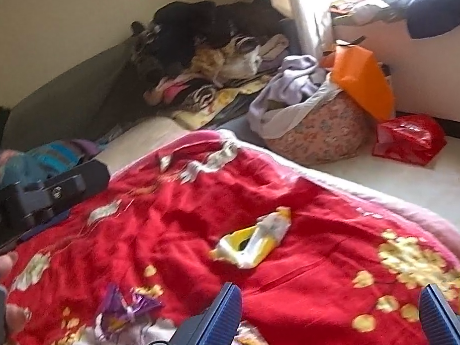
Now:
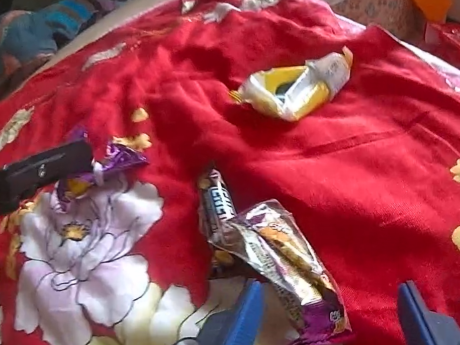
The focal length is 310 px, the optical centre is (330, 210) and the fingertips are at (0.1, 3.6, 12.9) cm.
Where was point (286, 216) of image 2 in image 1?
[253, 329]
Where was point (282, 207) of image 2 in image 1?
[250, 325]
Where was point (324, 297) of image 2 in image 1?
out of view
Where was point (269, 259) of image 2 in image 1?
out of view
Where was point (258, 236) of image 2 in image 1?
[236, 342]
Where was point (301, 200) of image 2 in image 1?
[260, 319]
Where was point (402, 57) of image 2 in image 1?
[324, 199]
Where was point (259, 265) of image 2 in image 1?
out of view
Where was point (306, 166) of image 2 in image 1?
[262, 297]
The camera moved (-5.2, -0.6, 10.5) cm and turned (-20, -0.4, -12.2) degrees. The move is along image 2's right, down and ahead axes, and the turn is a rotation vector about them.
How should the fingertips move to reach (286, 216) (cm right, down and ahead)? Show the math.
Match in image 1: (253, 329)
Lens distortion: too large to triangulate
Depth by eye ≈ 15.2 cm
Right of the camera = (x - centre x) · depth / focal length = (286 - 330) · 15.2 / 310 = -2.2 cm
Down from the camera = (y - centre y) · depth / focal length = (216 - 210) · 15.2 / 310 = 0.3 cm
From the fingertips = (right, down, depth) - fingertips = (-2.2, 0.3, 15.2) - (0.1, 3.6, 12.9) = (-2.3, -3.3, 2.3) cm
Is that point where the fingertips would close? no
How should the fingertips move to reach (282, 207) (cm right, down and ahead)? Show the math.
Match in image 1: (250, 325)
Lens distortion: too large to triangulate
Depth by eye ≈ 15.6 cm
Right of the camera = (x - centre x) · depth / focal length = (282 - 330) · 15.6 / 310 = -2.4 cm
Down from the camera = (y - centre y) · depth / focal length = (207 - 210) · 15.6 / 310 = -0.2 cm
From the fingertips = (right, down, depth) - fingertips = (-2.4, -0.2, 15.6) - (0.1, 3.6, 12.9) = (-2.5, -3.8, 2.7) cm
Is that point where the fingertips would close? no
